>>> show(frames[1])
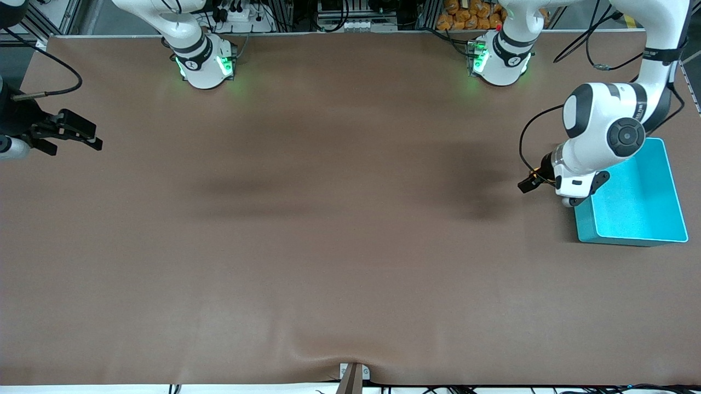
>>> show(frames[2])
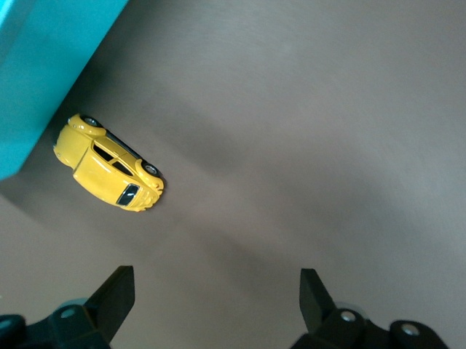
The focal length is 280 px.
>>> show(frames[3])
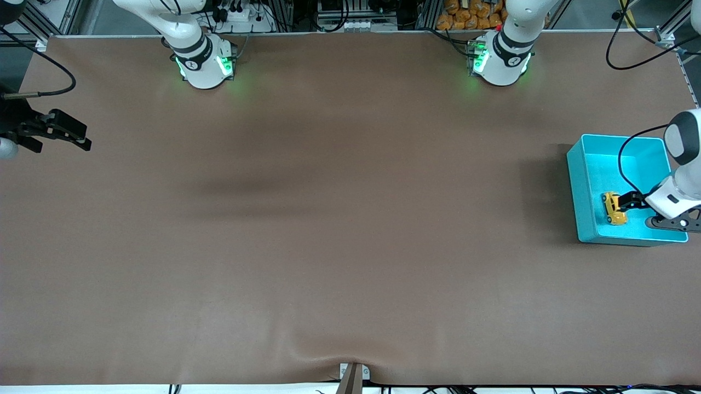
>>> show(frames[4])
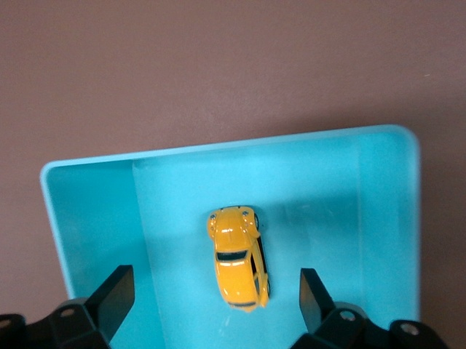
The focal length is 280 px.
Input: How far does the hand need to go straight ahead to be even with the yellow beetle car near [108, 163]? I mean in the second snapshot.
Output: 8.3 cm
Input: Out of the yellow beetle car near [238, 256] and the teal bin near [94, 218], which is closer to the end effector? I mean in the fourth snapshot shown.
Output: the yellow beetle car
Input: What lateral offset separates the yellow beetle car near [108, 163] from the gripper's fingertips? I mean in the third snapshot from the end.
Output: left: 9.8 cm
